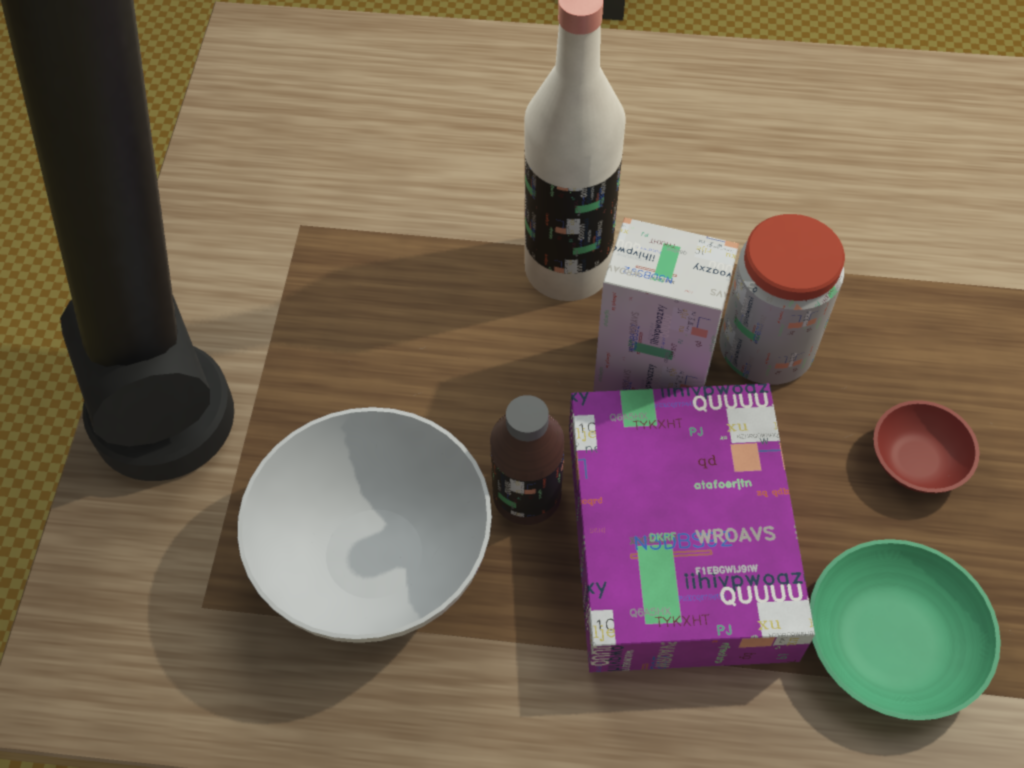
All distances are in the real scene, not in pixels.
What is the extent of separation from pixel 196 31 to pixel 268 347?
1373 millimetres

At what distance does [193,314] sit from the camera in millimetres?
1081

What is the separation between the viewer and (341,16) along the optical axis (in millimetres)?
1267

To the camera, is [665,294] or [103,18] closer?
[103,18]

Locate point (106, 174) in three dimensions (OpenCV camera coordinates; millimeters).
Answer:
(-240, -124, 742)

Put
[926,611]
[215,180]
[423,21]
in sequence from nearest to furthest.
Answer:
[926,611] < [215,180] < [423,21]

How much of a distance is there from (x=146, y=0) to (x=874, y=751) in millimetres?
1933

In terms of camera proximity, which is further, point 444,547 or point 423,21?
point 423,21

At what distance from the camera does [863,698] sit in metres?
0.880

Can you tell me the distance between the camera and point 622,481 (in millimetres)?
930

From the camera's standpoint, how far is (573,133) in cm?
91.5

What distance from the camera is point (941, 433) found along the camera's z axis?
100.4cm

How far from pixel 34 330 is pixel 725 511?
1.348m

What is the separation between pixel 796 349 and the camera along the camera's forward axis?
989 millimetres

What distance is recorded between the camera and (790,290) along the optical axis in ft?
3.038

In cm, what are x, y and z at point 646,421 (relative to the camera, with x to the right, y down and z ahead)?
(10.2, 2.9, 95.6)

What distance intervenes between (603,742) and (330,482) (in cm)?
28.6
